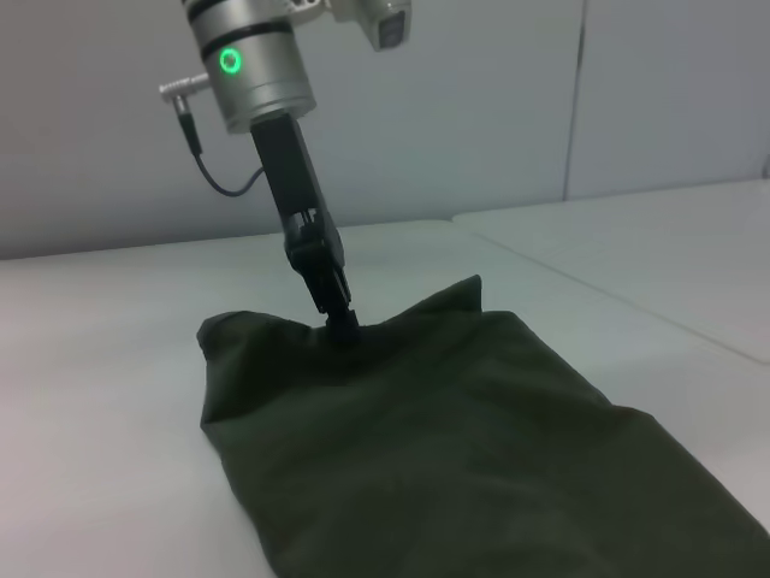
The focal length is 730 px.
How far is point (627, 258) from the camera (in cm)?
77.3
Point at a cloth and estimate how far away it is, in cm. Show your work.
Location: (421, 420)
Edge pixels: (201, 426), (662, 426)
Size in pixels = 662 - 201 = 461 px
Actual size ≈ 26.6 cm
Depth = focal length × actual size / size in pixels = 730 × 26.6 / 461 = 42.1 cm
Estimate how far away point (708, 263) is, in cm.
76.2
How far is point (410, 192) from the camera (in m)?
0.908
